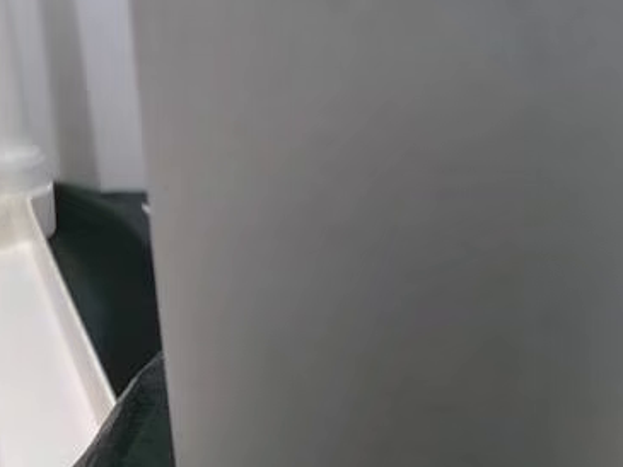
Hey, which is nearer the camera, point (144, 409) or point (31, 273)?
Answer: point (144, 409)
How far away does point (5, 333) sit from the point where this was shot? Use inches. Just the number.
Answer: 12.6
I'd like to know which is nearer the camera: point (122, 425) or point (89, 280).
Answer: point (122, 425)
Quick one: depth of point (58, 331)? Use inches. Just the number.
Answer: 12.7
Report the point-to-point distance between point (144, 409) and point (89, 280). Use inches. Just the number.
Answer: 12.9
